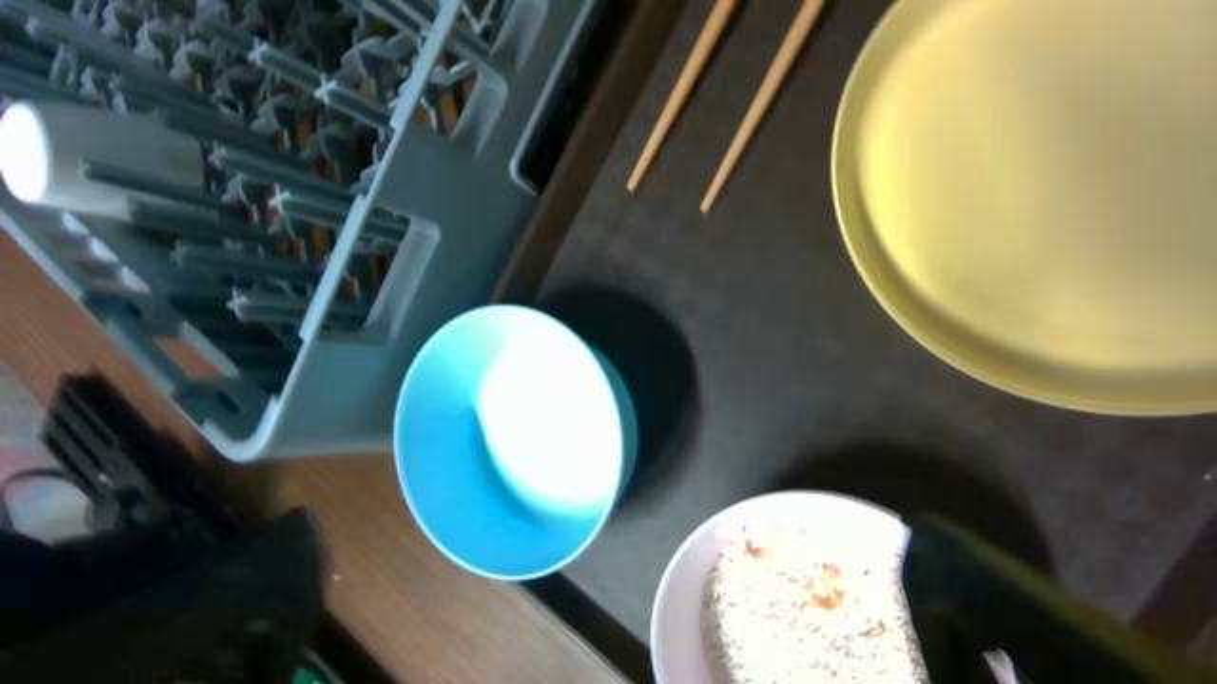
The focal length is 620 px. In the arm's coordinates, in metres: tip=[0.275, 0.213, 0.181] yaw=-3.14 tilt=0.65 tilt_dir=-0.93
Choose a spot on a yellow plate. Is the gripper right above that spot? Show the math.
Yellow plate: pixel (1023, 145)
Spot straight below the gripper: (785, 451)
Error right in the picture ~ 0.091 m
Error up in the picture ~ 0.120 m
Picture right, in the arm's axes = (cos(yaw), sin(yaw)) = (cos(-3.14), sin(-3.14)) = (-1.000, -0.002)
Picture up, in the arm's axes = (-sin(yaw), cos(yaw)) = (0.002, -1.000)
Move = error right * picture right + error up * picture up = 0.091 * (-1.000, -0.002) + 0.120 * (0.002, -1.000) = (-0.091, -0.120) m
Target = tip + move = (0.275, 0.213) + (-0.091, -0.120) = (0.184, 0.093) m
Distance to move = sqrt((-0.091)**2 + (-0.120)**2) = 0.151 m
Lined up (within 0.02 m)? 0.151 >= 0.02, so no
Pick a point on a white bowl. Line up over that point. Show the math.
White bowl: pixel (850, 525)
Spot straight below the gripper: (785, 451)
Error right in the picture ~ 0.027 m
Error up in the picture ~ -0.024 m
Picture right, in the arm's axes = (cos(yaw), sin(yaw)) = (cos(-3.14), sin(-3.14)) = (-1.000, -0.002)
Picture up, in the arm's axes = (-sin(yaw), cos(yaw)) = (0.002, -1.000)
Move = error right * picture right + error up * picture up = 0.027 * (-1.000, -0.002) + (-0.024) * (0.002, -1.000) = (-0.027, 0.024) m
Target = tip + move = (0.275, 0.213) + (-0.027, 0.024) = (0.248, 0.237) m
Distance to move = sqrt((-0.027)**2 + 0.024**2) = 0.036 m
Lined up already (within 0.02 m)? 0.036 >= 0.02, so no
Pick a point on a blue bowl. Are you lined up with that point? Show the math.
Blue bowl: pixel (518, 424)
Spot straight below the gripper: (785, 451)
Error right in the picture ~ -0.133 m
Error up in the picture ~ 0.007 m
Picture right, in the arm's axes = (cos(yaw), sin(yaw)) = (cos(-3.14), sin(-3.14)) = (-1.000, -0.002)
Picture up, in the arm's axes = (-sin(yaw), cos(yaw)) = (0.002, -1.000)
Move = error right * picture right + error up * picture up = -0.133 * (-1.000, -0.002) + 0.007 * (0.002, -1.000) = (0.133, -0.007) m
Target = tip + move = (0.275, 0.213) + (0.133, -0.007) = (0.408, 0.206) m
Distance to move = sqrt(0.133**2 + (-0.007)**2) = 0.133 m
Lined up (within 0.02 m)? 0.133 >= 0.02, so no
